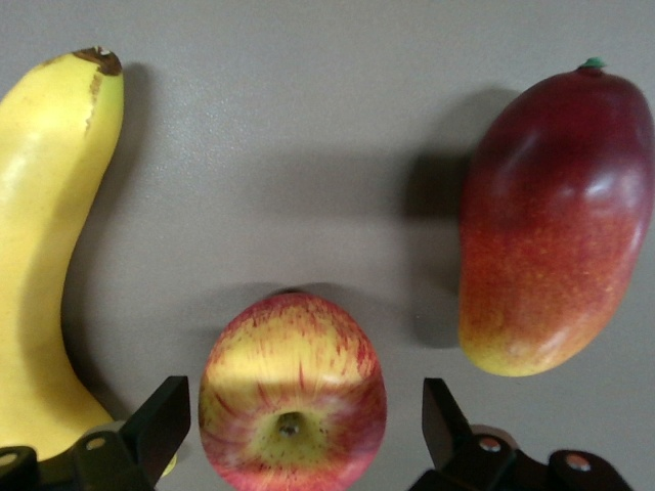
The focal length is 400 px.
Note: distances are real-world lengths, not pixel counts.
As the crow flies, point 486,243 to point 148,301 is 6 in.
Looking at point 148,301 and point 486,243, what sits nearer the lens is point 486,243.
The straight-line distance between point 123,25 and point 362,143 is 4 in.
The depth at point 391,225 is 7 in.
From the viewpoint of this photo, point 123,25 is 6 in away.
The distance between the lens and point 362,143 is 7 in.
